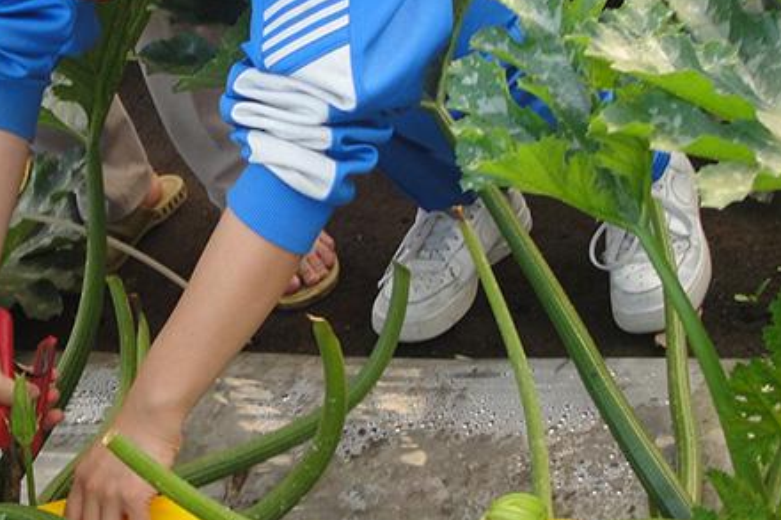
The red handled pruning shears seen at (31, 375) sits 224.5 cm from the camera.
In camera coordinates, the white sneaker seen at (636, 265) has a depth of 251.4 cm.
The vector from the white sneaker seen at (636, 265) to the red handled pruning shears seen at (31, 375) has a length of 68.8 cm.
